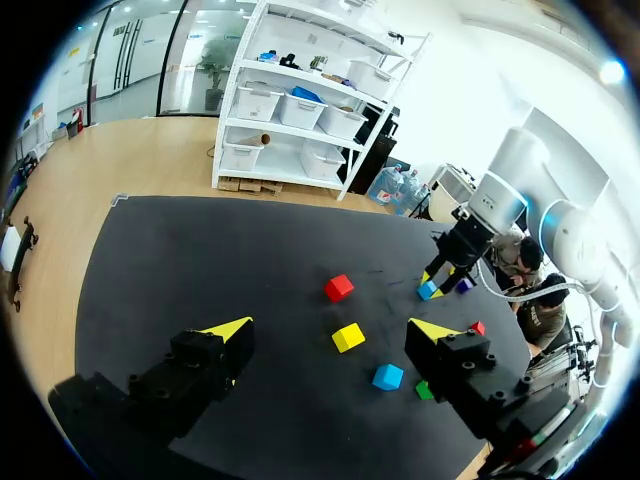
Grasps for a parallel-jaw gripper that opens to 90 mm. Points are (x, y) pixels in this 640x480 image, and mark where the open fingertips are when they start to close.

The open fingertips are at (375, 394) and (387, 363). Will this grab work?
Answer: Yes

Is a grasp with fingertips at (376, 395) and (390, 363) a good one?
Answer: Yes

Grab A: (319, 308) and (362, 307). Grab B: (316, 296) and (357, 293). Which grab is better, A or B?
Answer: B

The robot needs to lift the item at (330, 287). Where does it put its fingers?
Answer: [[318, 274], [354, 306]]

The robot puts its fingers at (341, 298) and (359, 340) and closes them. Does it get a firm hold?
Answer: No

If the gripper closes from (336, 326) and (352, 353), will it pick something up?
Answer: Yes

